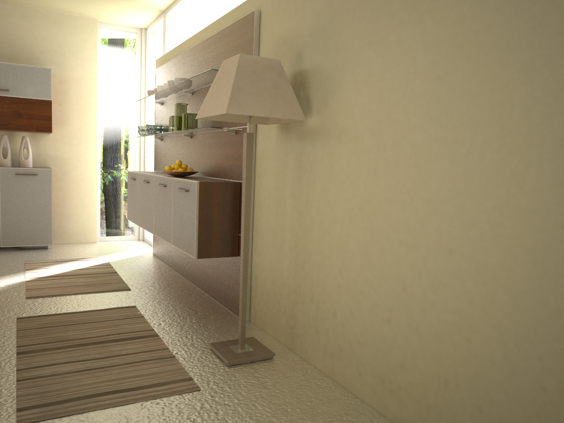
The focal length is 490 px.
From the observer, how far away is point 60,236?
652 centimetres

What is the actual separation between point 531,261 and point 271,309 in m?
1.98

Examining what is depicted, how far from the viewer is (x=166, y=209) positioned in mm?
4235

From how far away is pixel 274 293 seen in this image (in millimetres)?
3318

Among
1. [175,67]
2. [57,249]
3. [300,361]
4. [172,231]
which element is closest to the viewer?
[300,361]

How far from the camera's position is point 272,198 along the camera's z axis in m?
3.32

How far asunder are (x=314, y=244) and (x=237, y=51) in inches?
68.4

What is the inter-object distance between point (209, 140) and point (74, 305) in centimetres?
175

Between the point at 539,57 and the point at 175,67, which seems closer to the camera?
the point at 539,57

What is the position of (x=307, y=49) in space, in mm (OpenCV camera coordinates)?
(152, -962, 2907)

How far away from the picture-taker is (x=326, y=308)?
2.76 meters

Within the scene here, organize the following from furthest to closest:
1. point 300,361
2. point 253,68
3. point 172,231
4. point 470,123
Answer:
1. point 172,231
2. point 300,361
3. point 253,68
4. point 470,123

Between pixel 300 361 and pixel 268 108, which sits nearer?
pixel 268 108

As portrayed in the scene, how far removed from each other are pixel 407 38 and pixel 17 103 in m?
5.24

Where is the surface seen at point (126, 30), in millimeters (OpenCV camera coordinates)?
(-2143, -2501, 6751)

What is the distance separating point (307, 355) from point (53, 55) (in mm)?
5365

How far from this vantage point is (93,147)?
661cm

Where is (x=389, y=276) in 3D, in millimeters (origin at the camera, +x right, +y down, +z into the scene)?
(503, 304, 2295)

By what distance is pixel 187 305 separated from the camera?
401cm

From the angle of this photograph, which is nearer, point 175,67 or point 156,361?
point 156,361

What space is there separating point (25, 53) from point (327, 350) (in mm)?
5561

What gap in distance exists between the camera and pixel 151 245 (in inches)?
264

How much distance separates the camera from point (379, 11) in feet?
7.66
